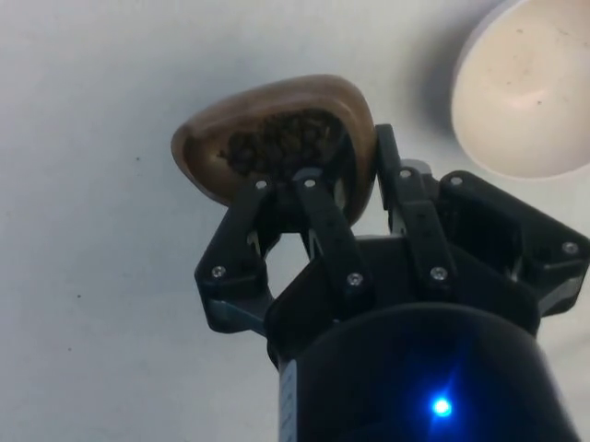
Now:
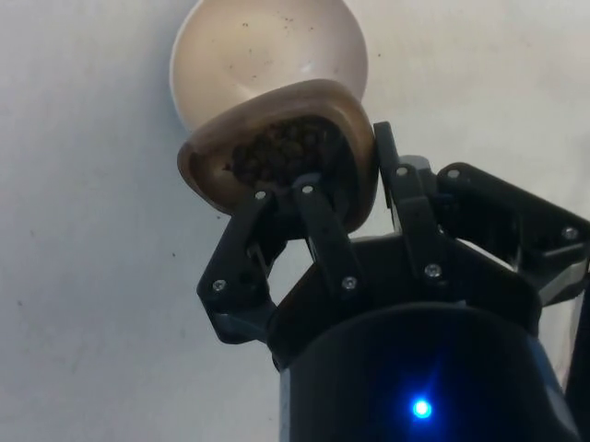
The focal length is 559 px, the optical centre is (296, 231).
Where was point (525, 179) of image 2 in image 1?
out of view
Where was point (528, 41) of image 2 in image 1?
out of view
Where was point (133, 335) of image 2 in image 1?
hidden
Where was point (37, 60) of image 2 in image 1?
[309, 31]
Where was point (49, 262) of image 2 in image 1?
hidden
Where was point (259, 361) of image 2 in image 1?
hidden
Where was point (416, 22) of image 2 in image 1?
out of view
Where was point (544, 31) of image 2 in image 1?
out of view
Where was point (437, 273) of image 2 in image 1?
moved
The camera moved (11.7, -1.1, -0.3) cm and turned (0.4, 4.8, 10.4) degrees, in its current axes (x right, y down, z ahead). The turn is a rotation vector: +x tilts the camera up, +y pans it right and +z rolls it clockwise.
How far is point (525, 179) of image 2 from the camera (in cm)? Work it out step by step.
In image 1: out of view, so can't triangulate
Estimated depth ≈ 47.1 cm
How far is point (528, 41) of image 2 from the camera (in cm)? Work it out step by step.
In image 1: out of view, so can't triangulate
Estimated depth ≈ 40.2 cm
